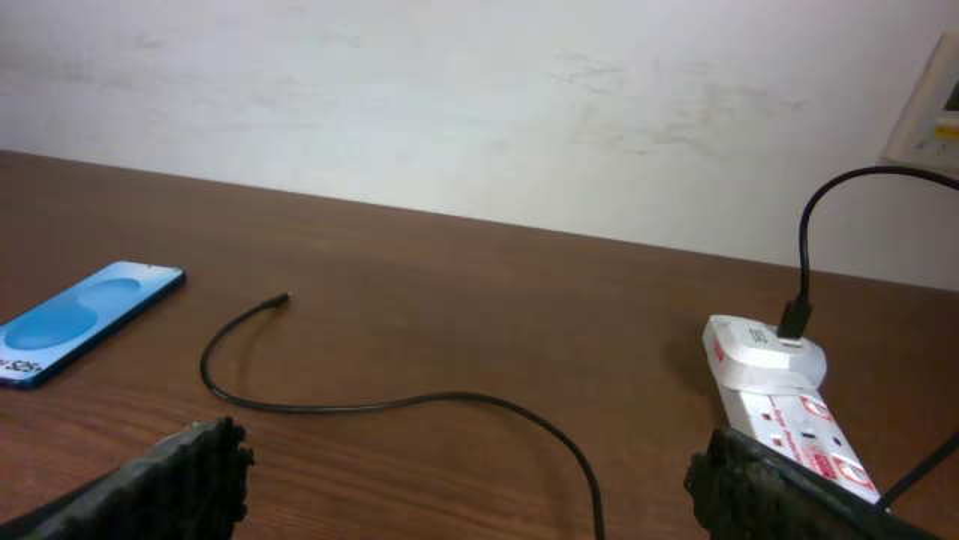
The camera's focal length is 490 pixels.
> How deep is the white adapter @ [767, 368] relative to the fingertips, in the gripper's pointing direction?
20.1 cm.
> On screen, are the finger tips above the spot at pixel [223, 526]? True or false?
True.
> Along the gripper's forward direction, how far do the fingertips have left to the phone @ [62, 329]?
24.1 cm.
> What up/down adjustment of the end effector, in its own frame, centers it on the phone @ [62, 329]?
Down 12.4 cm.
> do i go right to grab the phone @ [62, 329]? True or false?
False.
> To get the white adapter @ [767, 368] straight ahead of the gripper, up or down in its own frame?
Down.
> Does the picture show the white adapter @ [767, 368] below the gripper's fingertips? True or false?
False.
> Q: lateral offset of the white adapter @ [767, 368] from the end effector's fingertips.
Right 19.8 cm.
